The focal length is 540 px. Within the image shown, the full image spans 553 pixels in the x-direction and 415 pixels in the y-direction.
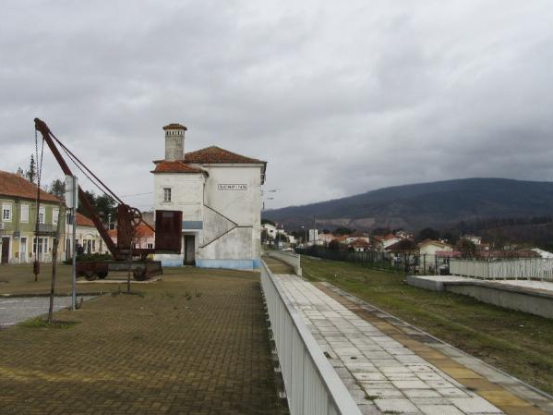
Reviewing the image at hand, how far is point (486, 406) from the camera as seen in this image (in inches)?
211

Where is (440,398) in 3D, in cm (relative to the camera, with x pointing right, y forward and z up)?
(169, 562, -197)

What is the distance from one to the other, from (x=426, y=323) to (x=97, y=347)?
7.74m

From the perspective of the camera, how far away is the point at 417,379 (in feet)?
21.2

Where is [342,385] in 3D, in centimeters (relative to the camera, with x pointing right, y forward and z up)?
(31, 254, -83)

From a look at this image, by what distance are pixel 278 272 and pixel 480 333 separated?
64.3 feet

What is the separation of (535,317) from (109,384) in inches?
479

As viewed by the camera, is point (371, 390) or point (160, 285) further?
point (160, 285)

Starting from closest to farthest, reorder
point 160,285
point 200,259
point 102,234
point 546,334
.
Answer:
1. point 546,334
2. point 160,285
3. point 102,234
4. point 200,259

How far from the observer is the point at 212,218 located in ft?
137

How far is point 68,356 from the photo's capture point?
25.8 ft

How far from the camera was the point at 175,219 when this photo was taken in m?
29.0

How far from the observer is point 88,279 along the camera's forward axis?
24909 millimetres

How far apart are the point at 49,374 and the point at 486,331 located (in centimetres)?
943

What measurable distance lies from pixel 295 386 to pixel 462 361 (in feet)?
13.2

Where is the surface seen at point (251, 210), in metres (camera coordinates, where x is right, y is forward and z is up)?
(-2.03, 44.03, -0.23)

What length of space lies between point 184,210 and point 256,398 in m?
36.1

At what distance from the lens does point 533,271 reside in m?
22.8

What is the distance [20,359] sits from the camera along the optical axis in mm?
7577

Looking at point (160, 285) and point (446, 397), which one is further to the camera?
point (160, 285)

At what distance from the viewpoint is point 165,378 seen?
6598mm

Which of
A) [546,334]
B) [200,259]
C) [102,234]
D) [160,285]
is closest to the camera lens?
[546,334]

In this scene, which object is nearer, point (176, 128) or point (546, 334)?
point (546, 334)
